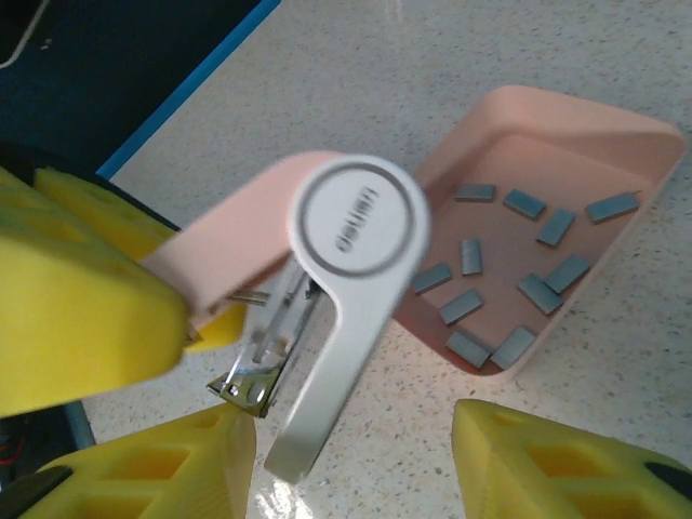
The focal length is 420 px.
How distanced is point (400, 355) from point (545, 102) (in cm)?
19.4

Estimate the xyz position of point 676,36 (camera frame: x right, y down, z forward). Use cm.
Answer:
(23.9, -16.6, 30.5)

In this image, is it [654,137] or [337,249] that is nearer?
[337,249]

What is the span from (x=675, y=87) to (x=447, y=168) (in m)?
0.162

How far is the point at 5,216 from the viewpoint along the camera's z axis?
0.232 feet

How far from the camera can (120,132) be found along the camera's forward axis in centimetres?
63.3

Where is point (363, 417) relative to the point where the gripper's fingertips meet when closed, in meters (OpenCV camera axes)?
(0.009, 0.064, 0.178)

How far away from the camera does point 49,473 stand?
0.063 m

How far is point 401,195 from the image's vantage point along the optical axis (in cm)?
7.6

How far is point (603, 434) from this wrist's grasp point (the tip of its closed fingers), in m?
0.185

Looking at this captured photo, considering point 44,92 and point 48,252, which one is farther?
point 44,92

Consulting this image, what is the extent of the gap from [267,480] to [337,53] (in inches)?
17.24

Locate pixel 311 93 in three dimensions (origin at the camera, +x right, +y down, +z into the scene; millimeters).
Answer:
(-40, -189, 468)

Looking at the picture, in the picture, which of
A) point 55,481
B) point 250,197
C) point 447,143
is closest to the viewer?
point 55,481

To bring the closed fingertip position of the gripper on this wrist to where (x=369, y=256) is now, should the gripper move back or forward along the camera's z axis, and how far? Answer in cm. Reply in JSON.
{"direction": "back", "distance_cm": 1.7}

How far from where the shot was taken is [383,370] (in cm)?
28.1

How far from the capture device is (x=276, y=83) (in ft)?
1.676

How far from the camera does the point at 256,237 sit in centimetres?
8.0

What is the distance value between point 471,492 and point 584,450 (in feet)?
0.077

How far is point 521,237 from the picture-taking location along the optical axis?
0.280 meters

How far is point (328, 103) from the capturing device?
17.57 inches

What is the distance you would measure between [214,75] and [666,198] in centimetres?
55.7

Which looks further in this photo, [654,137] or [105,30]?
[105,30]

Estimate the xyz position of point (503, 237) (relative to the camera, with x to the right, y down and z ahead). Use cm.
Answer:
(10.5, -1.8, 28.6)

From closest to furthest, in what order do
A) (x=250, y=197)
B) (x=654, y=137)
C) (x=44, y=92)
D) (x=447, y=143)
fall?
(x=250, y=197)
(x=654, y=137)
(x=447, y=143)
(x=44, y=92)

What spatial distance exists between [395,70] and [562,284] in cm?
28.1

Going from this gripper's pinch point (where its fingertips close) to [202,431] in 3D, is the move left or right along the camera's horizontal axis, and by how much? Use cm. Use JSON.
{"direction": "left", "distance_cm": 2.7}
